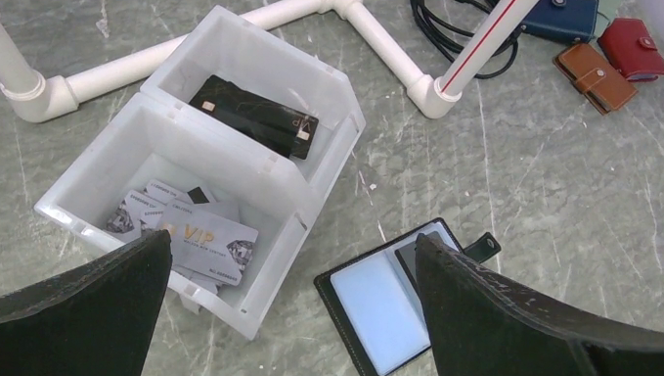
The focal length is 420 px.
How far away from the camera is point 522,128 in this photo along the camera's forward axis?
1.781 ft

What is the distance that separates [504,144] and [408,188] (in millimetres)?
150

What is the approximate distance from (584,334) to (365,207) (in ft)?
1.219

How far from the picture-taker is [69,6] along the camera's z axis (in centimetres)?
44.1

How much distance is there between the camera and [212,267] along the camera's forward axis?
0.359 metres

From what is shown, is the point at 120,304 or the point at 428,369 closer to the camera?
the point at 120,304

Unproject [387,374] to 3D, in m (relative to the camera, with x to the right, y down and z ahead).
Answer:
(0.048, 0.163, 0.370)

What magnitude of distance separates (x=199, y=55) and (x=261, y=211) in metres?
0.156

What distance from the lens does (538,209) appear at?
497mm

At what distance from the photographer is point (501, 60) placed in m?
0.584

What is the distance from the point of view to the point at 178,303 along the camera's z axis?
1.157 ft

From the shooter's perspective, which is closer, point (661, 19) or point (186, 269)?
point (186, 269)

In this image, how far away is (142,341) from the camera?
12.2 cm

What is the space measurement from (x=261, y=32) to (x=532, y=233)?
360 millimetres

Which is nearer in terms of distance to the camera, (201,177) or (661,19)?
(201,177)

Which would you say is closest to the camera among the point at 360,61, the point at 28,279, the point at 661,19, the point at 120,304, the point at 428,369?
the point at 120,304

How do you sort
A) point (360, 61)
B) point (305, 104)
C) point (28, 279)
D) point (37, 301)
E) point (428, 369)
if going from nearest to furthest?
point (37, 301)
point (28, 279)
point (428, 369)
point (305, 104)
point (360, 61)

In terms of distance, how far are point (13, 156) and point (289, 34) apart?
31.7 centimetres

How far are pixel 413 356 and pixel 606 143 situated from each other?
40.6 centimetres

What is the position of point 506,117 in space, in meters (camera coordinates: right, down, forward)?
(0.218, -0.089, 0.543)

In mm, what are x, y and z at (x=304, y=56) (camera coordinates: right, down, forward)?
(-26, -123, 395)

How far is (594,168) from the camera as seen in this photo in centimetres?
54.7

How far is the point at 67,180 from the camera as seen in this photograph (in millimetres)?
292
